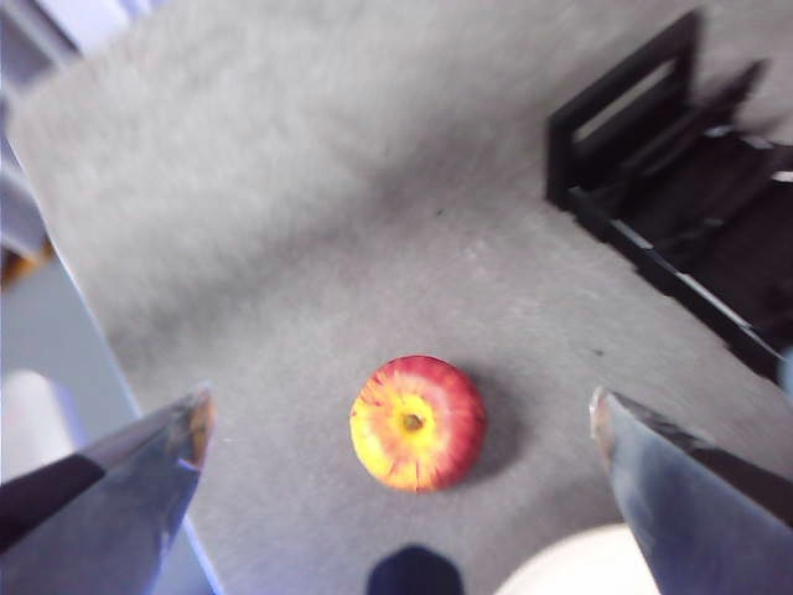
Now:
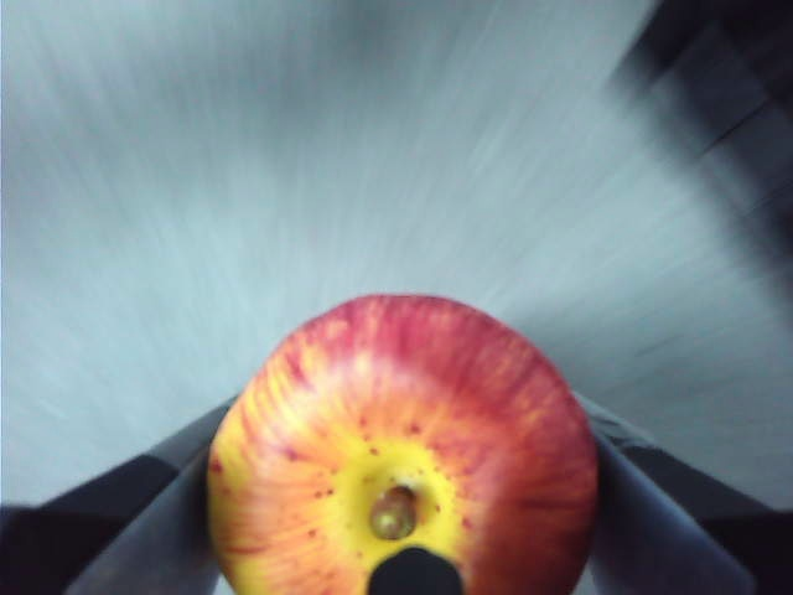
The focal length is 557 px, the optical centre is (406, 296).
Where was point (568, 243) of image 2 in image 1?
[526, 304]
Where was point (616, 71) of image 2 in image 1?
[542, 199]
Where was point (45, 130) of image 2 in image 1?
[215, 285]
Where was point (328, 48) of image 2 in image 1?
[370, 214]
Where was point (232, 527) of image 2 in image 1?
moved
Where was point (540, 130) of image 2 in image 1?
[501, 240]
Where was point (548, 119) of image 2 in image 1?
[504, 233]
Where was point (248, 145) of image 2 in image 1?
[329, 276]
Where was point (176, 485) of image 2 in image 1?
on the gripper
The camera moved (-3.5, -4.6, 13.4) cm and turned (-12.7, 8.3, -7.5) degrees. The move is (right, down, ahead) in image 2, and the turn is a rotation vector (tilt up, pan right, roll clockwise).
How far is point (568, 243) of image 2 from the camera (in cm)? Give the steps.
Match in image 1: (526, 304)
Lens distortion: small
With the camera's turn undone = (526, 304) rotated by (12.7, -8.3, 7.5) degrees = (451, 191)
Disparity in x = 451 - 568 = -117 px
Pixels from centre = 451 - 406 = 45 px
Depth = (focal length * move right - pixels from centre * move ahead) / disparity = (557 * (-3.5) - 45 * 13.4) / (-117) = (-1949.5 - 603) / (-117) = -2552.5 / (-117) = 21.8 cm
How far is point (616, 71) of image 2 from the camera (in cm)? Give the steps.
Match in image 1: (542, 199)
Lens distortion: small
With the camera's turn undone = (542, 199) rotated by (12.7, -8.3, 7.5) degrees = (485, 84)
Disparity in x = 485 - 616 = -131 px
Pixels from centre = 485 - 406 = 79 px
Depth = (focal length * move right - pixels from centre * move ahead) / disparity = (557 * (-3.5) - 79 * 13.4) / (-131) = (-1949.5 - 1058.6) / (-131) = -3008.1 / (-131) = 23.0 cm
